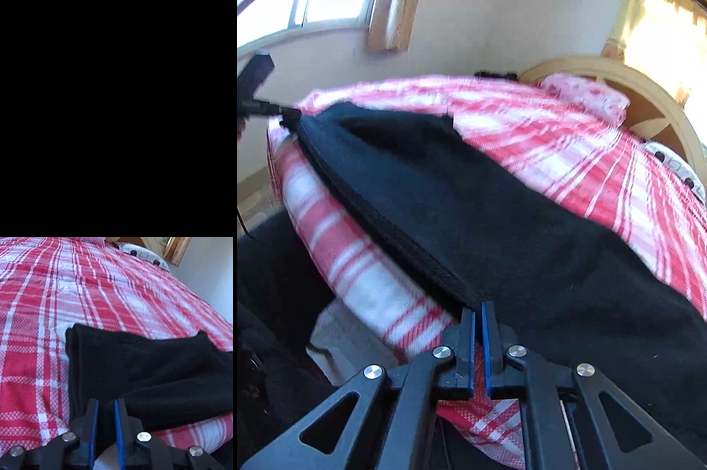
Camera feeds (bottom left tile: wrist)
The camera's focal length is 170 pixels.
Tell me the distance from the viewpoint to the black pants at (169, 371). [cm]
Somewhere near 19.4 cm.
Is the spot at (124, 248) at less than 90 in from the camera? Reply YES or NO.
YES.
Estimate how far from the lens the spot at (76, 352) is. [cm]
Looks like 16.3 cm.
